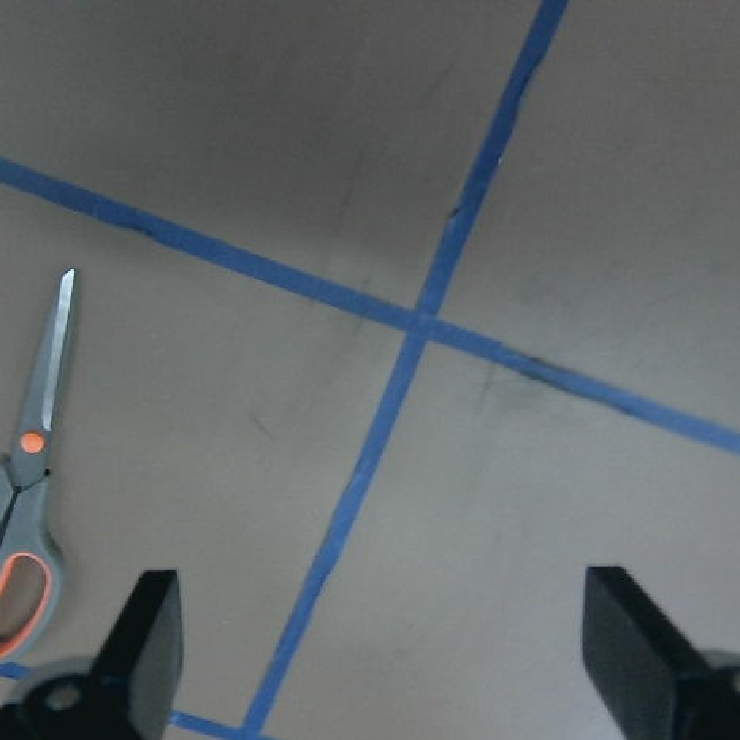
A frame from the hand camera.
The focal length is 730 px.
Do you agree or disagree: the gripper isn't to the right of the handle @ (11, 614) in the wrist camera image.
disagree

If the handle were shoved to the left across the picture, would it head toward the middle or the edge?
the edge

